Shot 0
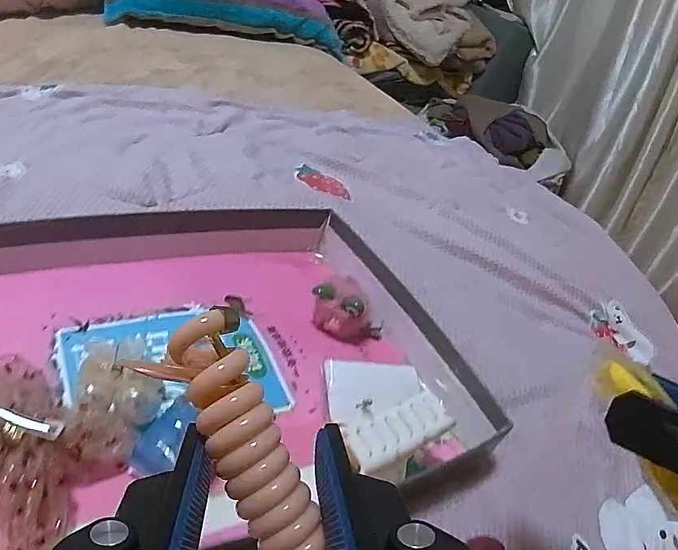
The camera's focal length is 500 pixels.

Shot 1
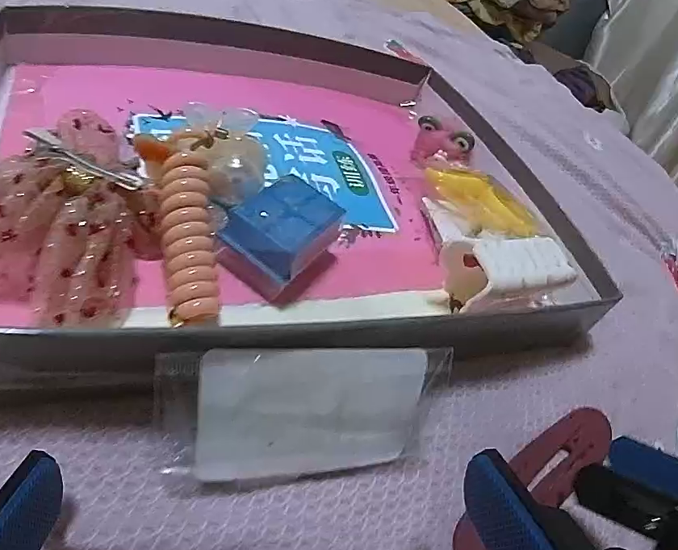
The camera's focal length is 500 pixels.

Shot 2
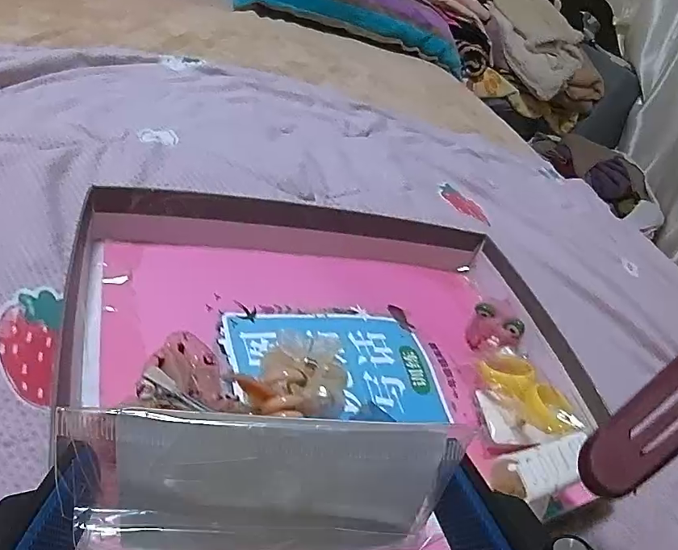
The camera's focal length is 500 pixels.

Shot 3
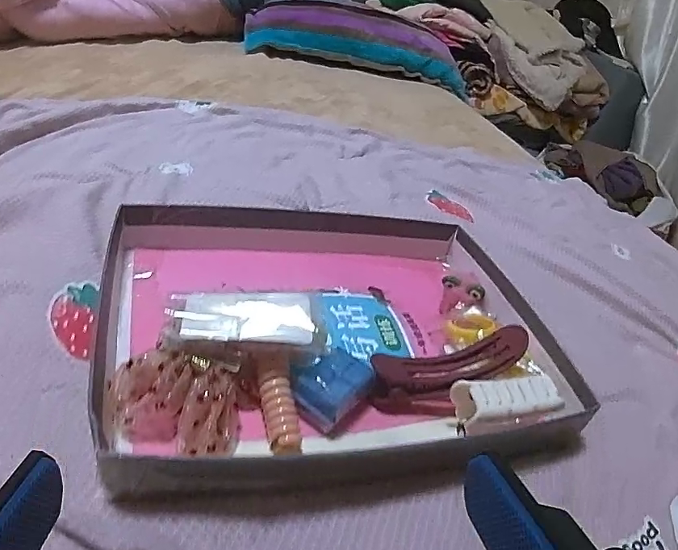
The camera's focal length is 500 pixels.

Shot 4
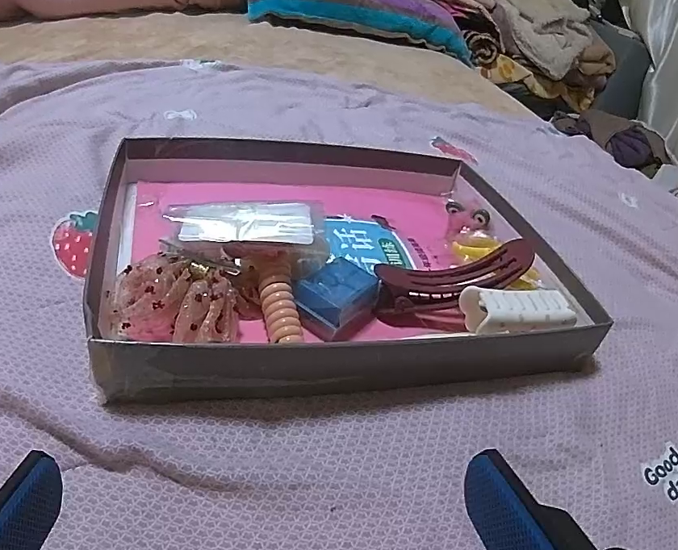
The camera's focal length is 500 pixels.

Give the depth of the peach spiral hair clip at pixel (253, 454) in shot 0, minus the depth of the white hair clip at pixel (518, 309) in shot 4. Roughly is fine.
-0.17m
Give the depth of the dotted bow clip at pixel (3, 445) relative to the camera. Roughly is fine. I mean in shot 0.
0.16m
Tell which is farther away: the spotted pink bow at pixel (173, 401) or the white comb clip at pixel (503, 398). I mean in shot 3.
the white comb clip
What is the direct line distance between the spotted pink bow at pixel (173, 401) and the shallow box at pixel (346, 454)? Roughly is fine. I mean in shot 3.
0.09m
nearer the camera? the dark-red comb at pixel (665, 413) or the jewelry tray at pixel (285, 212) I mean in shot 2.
the dark-red comb
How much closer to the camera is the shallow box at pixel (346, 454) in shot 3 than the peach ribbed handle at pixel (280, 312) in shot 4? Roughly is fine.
0.04m
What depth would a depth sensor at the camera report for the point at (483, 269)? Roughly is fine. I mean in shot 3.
0.43m
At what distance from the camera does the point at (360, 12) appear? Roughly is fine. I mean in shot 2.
1.08m
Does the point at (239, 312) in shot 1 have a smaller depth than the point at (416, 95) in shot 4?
yes
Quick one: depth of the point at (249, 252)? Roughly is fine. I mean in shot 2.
0.32m
